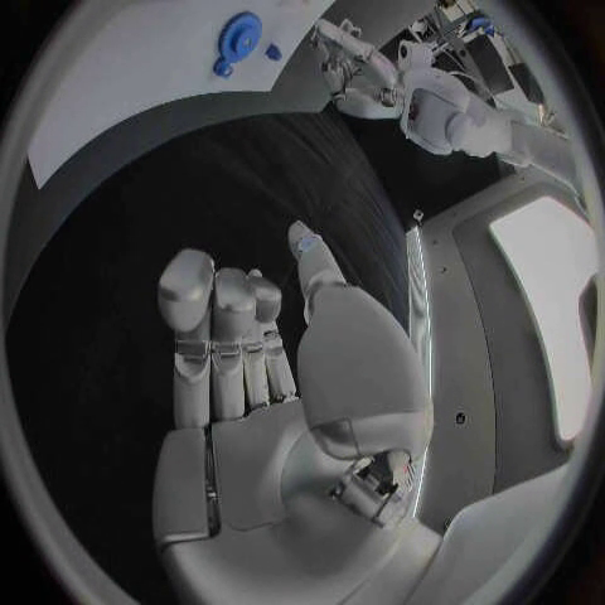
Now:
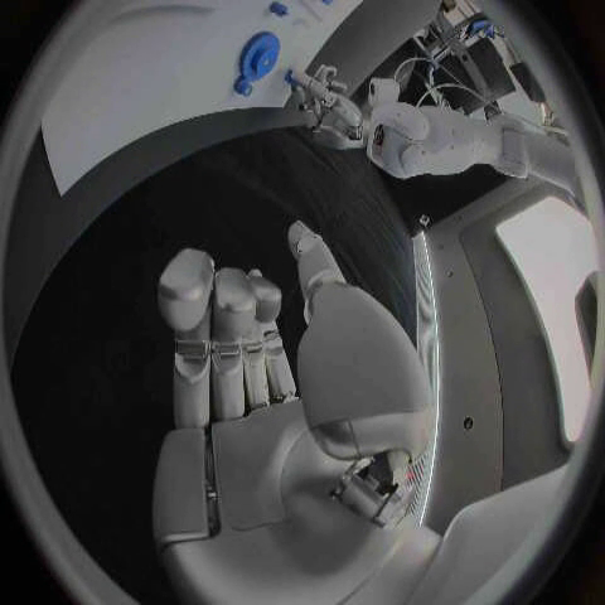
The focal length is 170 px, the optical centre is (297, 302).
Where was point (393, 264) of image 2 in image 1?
[386, 258]
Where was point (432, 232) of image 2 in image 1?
[426, 227]
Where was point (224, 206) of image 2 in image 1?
[212, 197]
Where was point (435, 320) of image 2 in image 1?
[427, 316]
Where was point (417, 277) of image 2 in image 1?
[411, 273]
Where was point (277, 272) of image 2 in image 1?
[266, 265]
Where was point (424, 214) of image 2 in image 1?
[418, 209]
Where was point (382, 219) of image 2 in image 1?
[375, 213]
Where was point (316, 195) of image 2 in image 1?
[308, 187]
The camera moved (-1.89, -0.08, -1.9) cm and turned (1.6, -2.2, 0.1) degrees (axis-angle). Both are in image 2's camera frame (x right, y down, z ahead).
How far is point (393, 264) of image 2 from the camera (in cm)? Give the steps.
In image 1: (386, 258)
Lens distortion: too large to triangulate
Estimated depth ≈ 157.7 cm
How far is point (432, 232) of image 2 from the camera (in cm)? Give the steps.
In image 1: (426, 227)
Lens distortion: too large to triangulate
Estimated depth ≈ 210.3 cm
